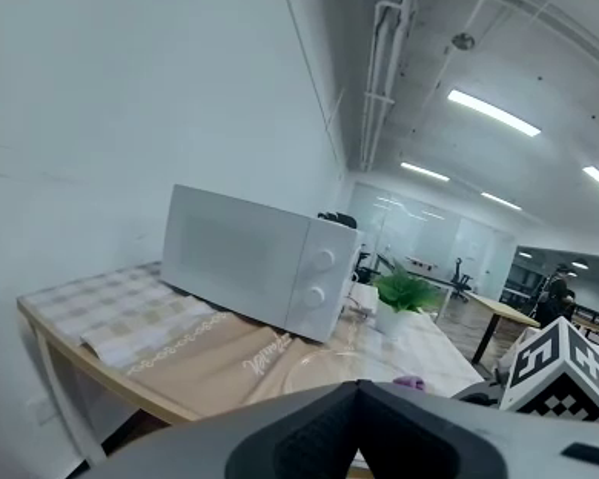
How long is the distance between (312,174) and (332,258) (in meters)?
2.568

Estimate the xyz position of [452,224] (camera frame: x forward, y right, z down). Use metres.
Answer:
(4.812, 3.621, -0.445)

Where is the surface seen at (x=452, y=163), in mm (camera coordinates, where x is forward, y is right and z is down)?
(4584, 3438, -1895)

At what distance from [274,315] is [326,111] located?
8.555 feet

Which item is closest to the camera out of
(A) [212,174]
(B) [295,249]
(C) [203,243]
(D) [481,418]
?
(D) [481,418]

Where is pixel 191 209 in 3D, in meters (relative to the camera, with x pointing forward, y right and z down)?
(0.543, -0.253, -0.072)

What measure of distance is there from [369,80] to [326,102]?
0.622 metres

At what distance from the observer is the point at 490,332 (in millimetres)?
1650

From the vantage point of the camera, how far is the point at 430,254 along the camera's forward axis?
16.228ft

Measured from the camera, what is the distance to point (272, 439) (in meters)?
0.057

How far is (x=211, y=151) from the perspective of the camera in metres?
1.046

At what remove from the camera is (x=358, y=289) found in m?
0.973

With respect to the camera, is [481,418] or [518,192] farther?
[518,192]

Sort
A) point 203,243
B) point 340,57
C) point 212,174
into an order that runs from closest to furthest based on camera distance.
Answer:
1. point 203,243
2. point 212,174
3. point 340,57

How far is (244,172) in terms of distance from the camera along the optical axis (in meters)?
1.397

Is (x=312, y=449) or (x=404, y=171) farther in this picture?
(x=404, y=171)

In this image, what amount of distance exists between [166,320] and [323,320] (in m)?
0.309

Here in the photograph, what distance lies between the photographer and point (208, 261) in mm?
532

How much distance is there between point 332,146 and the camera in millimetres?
3336

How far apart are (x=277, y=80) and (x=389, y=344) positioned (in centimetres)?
153.3

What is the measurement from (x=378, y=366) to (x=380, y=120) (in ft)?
12.058

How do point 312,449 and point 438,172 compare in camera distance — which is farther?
point 438,172

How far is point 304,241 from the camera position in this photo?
0.457 meters
